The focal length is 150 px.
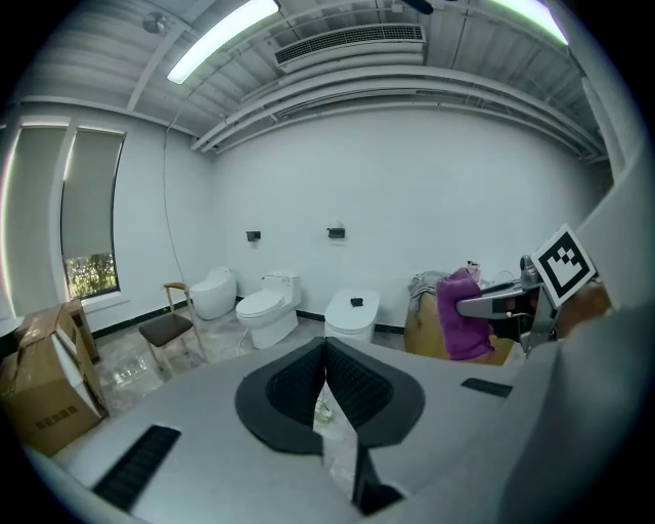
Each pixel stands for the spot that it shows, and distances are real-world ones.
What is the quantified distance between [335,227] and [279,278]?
789 mm

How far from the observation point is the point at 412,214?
1.33 m

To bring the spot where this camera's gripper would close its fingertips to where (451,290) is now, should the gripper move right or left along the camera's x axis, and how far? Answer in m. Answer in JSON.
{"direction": "right", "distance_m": 0.181}

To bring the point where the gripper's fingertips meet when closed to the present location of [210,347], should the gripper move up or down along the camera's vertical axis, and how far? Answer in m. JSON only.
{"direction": "down", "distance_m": 0.781}

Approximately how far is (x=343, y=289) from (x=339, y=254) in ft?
1.22

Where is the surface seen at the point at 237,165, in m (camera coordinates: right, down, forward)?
(-1.316, -1.491, 1.946)

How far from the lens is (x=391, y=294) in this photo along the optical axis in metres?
1.51

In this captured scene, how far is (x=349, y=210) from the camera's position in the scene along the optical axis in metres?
1.53

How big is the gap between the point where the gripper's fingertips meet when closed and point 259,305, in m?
1.31

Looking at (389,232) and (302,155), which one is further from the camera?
(302,155)

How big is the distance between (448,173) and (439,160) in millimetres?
159

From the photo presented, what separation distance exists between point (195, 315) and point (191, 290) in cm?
46.2

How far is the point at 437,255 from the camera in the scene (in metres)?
1.30

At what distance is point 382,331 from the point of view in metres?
1.60

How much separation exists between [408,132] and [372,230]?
1123mm

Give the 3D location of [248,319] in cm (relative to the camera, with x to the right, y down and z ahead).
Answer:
(-60.7, 45.5, 112.0)

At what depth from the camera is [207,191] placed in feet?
7.00

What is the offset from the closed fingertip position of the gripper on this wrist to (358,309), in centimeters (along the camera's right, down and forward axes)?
(25.5, 30.6, 103.3)

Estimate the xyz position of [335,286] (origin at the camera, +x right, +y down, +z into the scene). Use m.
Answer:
(0.121, 0.261, 1.718)

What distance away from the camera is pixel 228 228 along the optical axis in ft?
7.14

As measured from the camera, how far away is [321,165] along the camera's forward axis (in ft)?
5.07

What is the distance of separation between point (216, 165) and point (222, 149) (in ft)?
0.99

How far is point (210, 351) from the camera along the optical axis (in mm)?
1148

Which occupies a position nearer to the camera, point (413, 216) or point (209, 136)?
point (413, 216)

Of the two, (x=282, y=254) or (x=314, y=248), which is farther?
(x=282, y=254)
